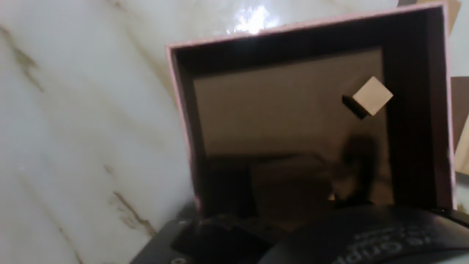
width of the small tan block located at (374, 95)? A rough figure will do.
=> Maybe 20 millimetres.
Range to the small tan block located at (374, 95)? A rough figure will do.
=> It's about 226 millimetres away.
